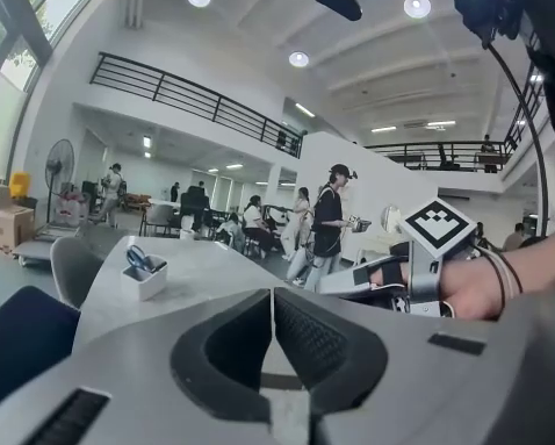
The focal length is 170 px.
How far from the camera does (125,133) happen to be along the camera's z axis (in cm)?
370.1

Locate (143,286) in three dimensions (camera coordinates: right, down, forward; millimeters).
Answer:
(-351, 180, 388)

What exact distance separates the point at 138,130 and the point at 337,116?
7.411 meters

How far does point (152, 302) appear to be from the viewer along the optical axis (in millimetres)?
406

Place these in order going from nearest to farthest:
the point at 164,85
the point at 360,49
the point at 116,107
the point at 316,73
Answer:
the point at 116,107 < the point at 164,85 < the point at 360,49 < the point at 316,73

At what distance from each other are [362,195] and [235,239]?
3.076 meters

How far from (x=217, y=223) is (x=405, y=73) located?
730.0 cm

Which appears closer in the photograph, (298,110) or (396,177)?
(396,177)

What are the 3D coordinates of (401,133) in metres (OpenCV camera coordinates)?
(5.952, -4.059, 6.696)

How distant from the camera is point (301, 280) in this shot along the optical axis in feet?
8.657

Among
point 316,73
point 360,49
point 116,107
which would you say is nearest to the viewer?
point 116,107

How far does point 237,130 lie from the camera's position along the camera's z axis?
13.533 feet

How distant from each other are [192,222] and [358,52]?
6474mm

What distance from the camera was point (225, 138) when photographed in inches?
155.43

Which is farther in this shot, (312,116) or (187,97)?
(312,116)

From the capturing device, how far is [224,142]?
155.69 inches

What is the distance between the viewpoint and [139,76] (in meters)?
2.404

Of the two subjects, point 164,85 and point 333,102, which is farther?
point 333,102

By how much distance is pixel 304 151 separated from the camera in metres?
5.358

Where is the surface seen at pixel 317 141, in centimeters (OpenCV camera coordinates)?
(126.9, -249.6, 499.0)

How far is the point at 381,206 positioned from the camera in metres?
3.645

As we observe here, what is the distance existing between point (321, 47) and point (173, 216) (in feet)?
20.164

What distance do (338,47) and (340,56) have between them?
40.0 cm
